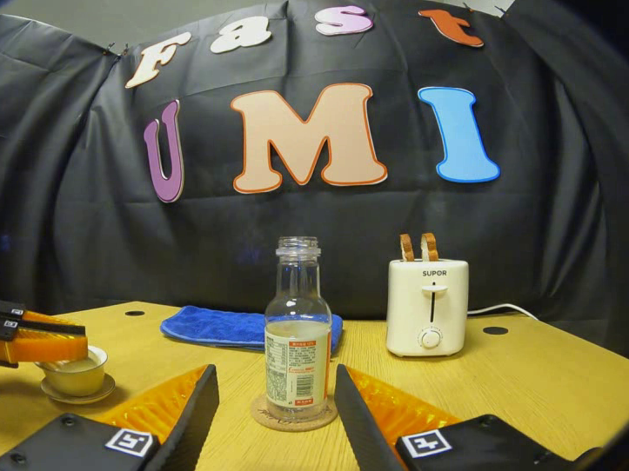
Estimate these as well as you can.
Ranking the teacup at (76, 376) and the toaster at (428, 307) by depth, the farther comes out as the toaster.
In this image, the depth of the blue towel at (239, 326) is roughly 0.46 meters.
Between point (301, 434) and point (270, 89), the more distant from the lens is point (270, 89).
Relative to the camera, the coaster at (294, 419) sits at a depth of 0.21 meters.
Measured from the camera, the farther of point (238, 310) and point (438, 139) is point (238, 310).
Seen from the camera, point (306, 367) lies at a depth of 0.21 meters.
Point (54, 168) appears at a camera distance of 0.72 meters.
